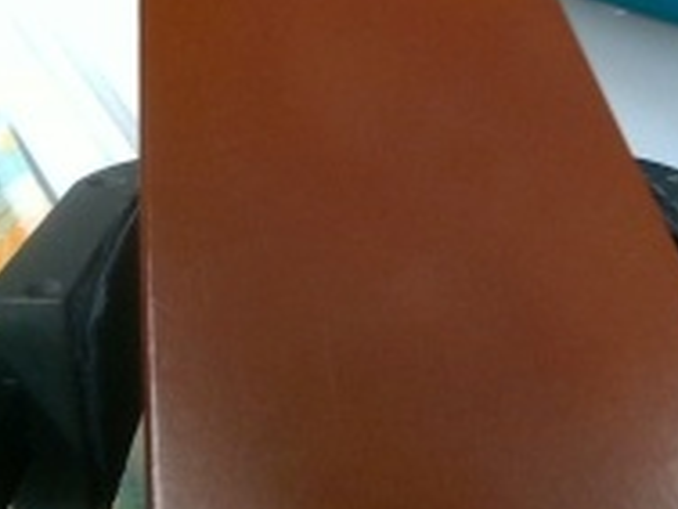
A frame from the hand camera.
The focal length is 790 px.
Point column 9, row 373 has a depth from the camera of 7.1 cm.
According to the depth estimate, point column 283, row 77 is 8.2 cm from the camera.
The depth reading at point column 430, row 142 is 7.8 cm.
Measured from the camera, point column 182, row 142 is 7.8 cm away.
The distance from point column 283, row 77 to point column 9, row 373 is 3.9 cm.
